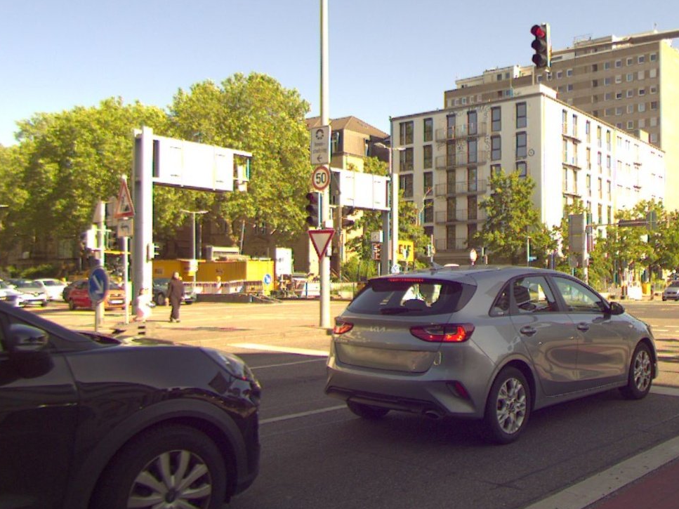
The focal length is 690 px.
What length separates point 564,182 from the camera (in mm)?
67206

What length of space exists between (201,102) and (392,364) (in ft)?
211

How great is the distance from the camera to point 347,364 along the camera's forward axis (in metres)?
5.88

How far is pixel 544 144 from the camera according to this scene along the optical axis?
64059 mm

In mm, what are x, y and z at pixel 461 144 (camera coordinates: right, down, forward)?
(12427, -10742, 69210)

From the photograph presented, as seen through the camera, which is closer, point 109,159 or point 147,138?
point 147,138

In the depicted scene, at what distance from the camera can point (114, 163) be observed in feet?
262

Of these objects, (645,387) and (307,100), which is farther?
(307,100)

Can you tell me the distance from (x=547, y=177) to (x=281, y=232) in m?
29.7

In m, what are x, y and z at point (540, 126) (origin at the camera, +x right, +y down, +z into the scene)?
(19.05, -11.68, 63.62)

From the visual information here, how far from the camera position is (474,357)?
5.42 m

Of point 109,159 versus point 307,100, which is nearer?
point 307,100

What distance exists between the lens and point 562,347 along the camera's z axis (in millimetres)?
6254

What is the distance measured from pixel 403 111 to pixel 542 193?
1885 cm

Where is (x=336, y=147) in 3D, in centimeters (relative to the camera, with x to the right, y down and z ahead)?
(-13, -1099, 7477)

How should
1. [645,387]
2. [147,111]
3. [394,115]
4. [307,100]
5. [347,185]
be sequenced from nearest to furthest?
[645,387], [347,185], [307,100], [394,115], [147,111]

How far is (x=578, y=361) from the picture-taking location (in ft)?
21.0

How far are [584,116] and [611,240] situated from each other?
45.4ft

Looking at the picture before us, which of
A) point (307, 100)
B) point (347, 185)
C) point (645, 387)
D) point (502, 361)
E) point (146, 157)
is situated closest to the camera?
point (502, 361)

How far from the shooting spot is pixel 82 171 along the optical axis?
79621mm

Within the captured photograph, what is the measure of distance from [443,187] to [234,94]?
877 inches

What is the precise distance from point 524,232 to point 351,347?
5394cm

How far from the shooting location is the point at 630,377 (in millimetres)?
7301
